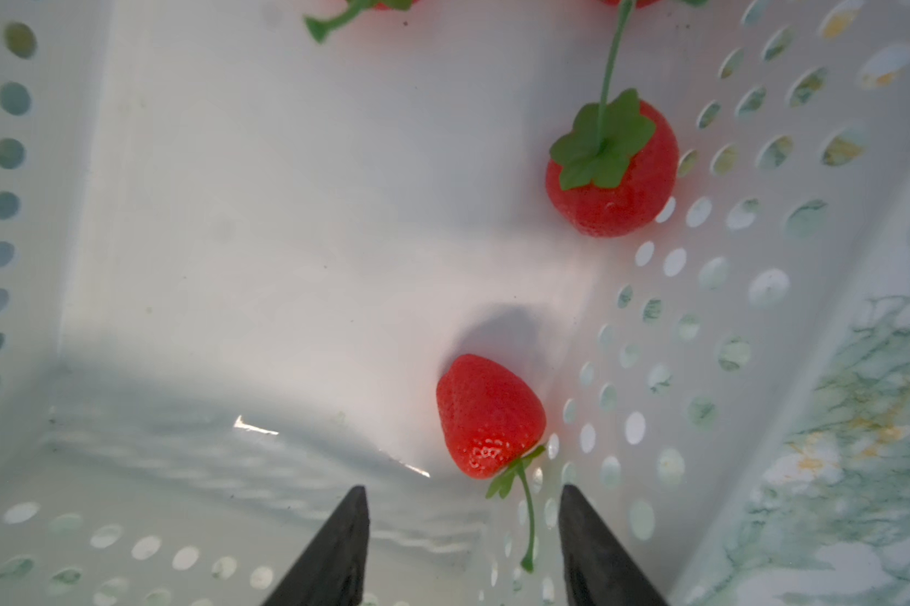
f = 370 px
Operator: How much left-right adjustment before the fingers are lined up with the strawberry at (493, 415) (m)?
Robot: It's 0.013 m right.
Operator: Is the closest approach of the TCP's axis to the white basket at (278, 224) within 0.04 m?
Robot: nope
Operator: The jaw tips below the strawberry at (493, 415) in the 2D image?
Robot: Yep.
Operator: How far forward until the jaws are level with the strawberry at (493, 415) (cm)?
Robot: The strawberry at (493, 415): 3.3 cm.
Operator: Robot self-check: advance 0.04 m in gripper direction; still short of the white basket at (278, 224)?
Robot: yep
